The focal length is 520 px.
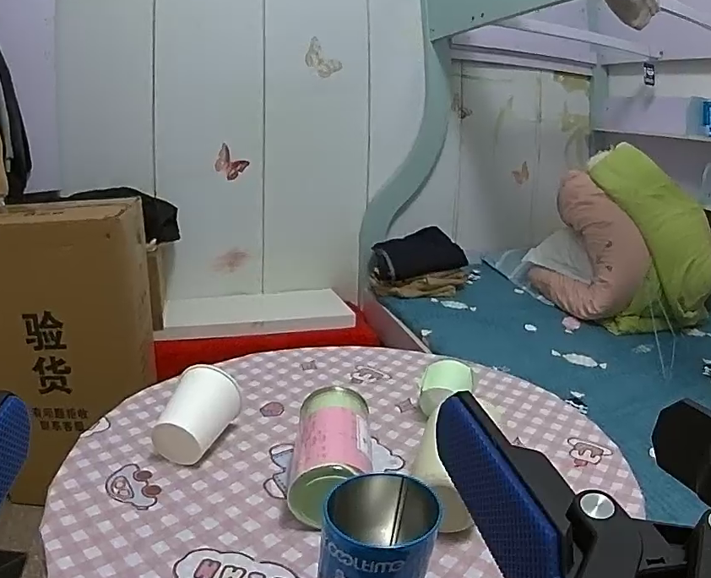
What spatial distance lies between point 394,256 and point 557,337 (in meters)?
0.627

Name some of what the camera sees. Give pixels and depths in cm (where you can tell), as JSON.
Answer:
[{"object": "blue metal cup", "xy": [374, 564], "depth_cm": 24.0}, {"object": "pale green bottle", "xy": [436, 441]}, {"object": "cardboard box", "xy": [56, 331], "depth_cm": 105.6}, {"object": "white paper cup", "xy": [197, 413], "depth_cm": 45.4}]

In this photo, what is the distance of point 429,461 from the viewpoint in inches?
15.25

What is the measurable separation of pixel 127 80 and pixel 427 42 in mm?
1126

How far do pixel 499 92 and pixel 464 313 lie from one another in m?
0.954

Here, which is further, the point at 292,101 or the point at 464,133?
the point at 464,133

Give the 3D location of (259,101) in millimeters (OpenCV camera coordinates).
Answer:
(-321, -658, 1720)

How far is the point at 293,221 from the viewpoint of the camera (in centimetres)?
188.6

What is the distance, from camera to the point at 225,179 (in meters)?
1.762

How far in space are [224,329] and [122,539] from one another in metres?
1.262

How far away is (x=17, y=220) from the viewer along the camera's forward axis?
967 mm

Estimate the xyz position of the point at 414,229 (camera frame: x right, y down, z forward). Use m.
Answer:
(0.234, -0.229, 2.027)

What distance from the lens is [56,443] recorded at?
1132 mm

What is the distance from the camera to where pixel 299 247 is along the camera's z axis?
1922mm

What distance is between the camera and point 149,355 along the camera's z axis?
4.350 feet

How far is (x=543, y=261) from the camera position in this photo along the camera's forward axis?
71.45 inches

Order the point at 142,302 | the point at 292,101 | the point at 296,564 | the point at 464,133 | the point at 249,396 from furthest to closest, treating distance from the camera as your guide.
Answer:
the point at 464,133, the point at 292,101, the point at 142,302, the point at 249,396, the point at 296,564

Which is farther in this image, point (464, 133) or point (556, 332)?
point (464, 133)
